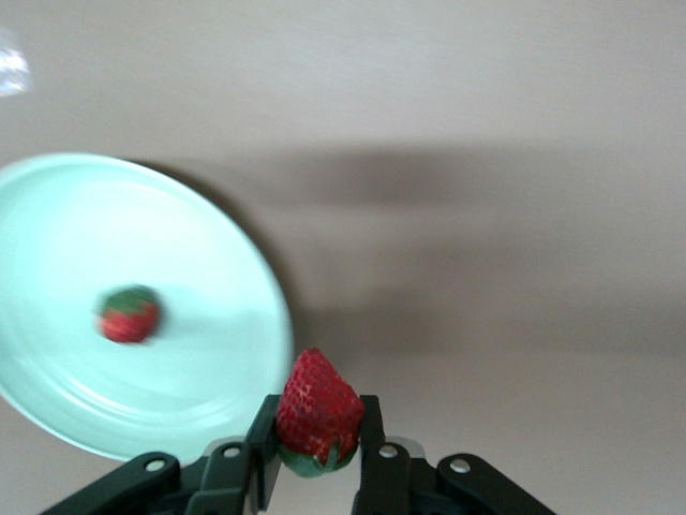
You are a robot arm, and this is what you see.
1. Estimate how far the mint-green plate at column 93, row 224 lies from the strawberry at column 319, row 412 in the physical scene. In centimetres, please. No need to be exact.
Roughly 19 centimeters.
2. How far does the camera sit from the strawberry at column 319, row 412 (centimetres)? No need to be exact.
13 centimeters or so.
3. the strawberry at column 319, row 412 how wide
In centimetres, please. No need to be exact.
3 centimeters
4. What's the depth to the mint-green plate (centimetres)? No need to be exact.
24 centimeters or so.
